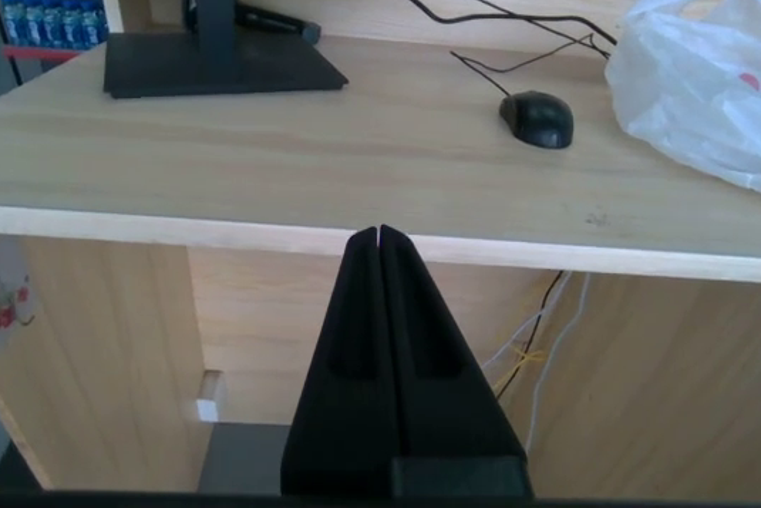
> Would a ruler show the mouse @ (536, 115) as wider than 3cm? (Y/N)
Y.
